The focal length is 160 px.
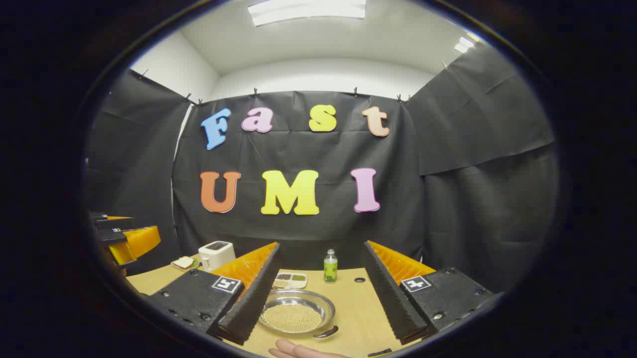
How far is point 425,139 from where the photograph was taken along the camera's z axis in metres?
0.920

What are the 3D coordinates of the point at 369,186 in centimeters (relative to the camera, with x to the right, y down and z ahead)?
(31.8, 2.2, 99.6)

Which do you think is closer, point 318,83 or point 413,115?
point 413,115

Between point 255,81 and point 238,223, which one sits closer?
point 238,223

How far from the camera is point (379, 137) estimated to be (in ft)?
3.495

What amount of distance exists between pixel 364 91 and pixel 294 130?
0.829 metres

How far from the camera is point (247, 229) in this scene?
0.929m

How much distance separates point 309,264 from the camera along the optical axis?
0.915 metres

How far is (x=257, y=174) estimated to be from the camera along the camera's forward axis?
1.003 m

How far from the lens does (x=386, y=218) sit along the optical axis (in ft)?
3.192

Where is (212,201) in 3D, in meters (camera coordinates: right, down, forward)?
(-0.711, 0.135, 0.885)

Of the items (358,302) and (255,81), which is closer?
(358,302)

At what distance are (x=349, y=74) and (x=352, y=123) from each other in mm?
810

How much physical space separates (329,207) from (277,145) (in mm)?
585

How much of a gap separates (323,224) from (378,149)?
0.685 m

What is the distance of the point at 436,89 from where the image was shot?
71.4 cm

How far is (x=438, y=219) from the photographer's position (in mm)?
770

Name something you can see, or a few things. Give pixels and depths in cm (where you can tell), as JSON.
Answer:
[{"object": "pot", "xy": [296, 314]}, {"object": "divided dish", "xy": [289, 280], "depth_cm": 65.1}, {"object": "green bottle", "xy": [331, 266], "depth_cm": 63.3}, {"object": "dark handle", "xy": [327, 332]}]
